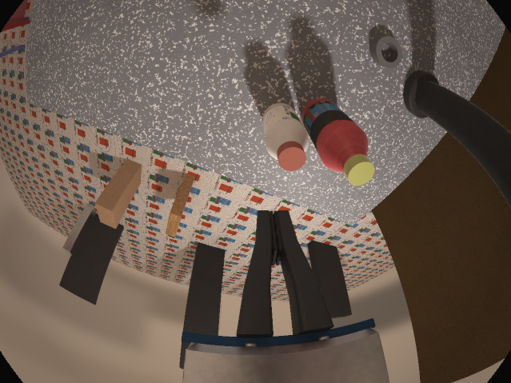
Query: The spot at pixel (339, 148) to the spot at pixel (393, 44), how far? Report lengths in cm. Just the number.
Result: 20
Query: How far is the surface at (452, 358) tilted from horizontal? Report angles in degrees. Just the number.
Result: 90
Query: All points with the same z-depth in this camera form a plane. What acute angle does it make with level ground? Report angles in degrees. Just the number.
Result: 43
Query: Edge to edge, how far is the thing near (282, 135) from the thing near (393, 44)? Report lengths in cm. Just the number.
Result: 16
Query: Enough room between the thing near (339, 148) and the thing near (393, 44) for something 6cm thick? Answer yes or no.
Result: yes
